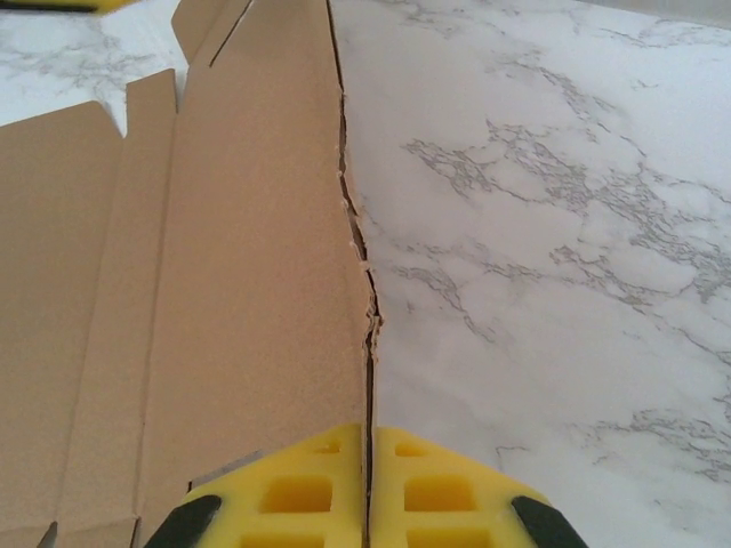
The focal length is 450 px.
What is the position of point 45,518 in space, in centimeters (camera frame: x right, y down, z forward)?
(-15.9, 12.0, 22.1)

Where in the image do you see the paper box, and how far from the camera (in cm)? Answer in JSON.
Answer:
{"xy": [229, 285], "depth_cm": 25.3}

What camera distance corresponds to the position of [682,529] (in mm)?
179

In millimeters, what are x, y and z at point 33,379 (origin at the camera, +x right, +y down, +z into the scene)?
(-195, 60, 261)

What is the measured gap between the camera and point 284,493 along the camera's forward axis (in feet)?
0.234

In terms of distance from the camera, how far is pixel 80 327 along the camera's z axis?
27.2 cm

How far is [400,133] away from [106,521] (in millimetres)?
273

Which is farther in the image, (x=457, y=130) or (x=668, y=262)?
(x=457, y=130)

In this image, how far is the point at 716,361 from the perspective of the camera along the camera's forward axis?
0.203 m

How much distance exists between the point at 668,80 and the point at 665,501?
0.244 m

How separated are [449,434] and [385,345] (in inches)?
2.12

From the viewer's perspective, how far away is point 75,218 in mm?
313

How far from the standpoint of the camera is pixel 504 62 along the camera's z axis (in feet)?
1.017

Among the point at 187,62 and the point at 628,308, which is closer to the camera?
the point at 628,308

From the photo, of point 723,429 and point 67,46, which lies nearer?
point 723,429

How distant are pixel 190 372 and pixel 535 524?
0.715 ft

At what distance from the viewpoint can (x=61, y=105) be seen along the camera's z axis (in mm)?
387

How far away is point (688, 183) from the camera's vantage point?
0.801 ft
